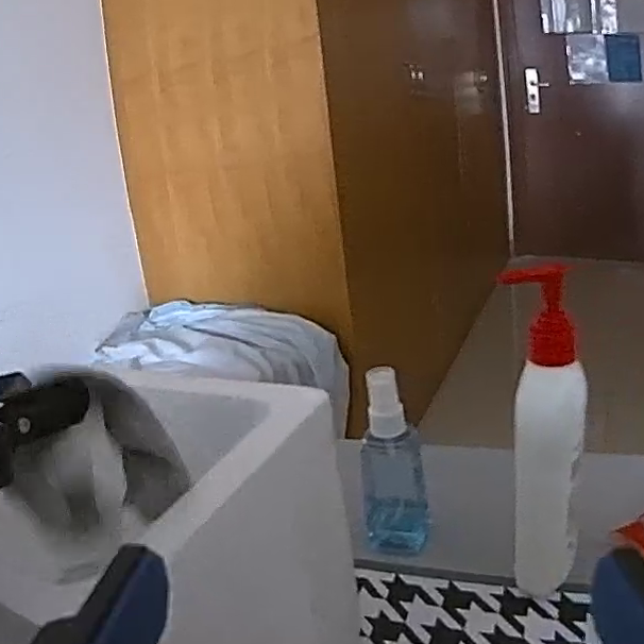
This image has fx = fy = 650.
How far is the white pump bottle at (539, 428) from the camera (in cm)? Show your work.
Real size ≈ 3.9 cm
Edges: (513, 430), (584, 427)
Apparent size = √((584 - 513)² + (430 - 427)²) = 71 px
Distance from the camera = focal length × real size / apparent size = 650 × 3.9 / 71 = 35.7 cm
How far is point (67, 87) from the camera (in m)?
1.296
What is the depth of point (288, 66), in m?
1.291
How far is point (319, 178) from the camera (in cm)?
139.0
